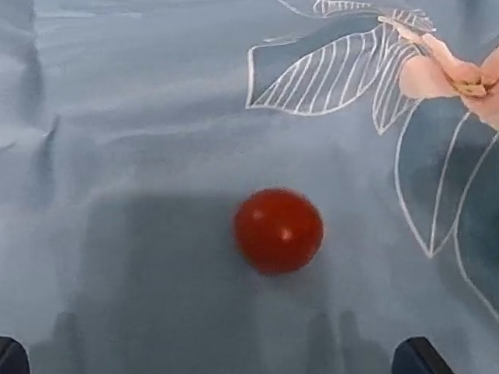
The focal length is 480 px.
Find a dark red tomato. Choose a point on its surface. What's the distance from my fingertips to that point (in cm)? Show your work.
Where the fingertips would meet: at (216, 336), depth ≈ 13.1 cm
Dark red tomato: at (278, 227), depth ≈ 16.0 cm
Forward = object depth − fingertip depth = 16.0 − 13.1 = 2.9 cm
Right of the fingertips ≈ 2.1 cm
Down from the fingertips ≈ -2.9 cm
Straight-line distance = √(forward² + right² + down²) = √(2.9² + 2.1² + (-2.9)²) = 4.6 cm
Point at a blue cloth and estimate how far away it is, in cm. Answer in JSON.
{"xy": [15, 77], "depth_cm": 18.8}
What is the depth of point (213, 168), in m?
0.19
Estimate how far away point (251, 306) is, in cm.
16.6
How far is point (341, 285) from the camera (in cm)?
17.3
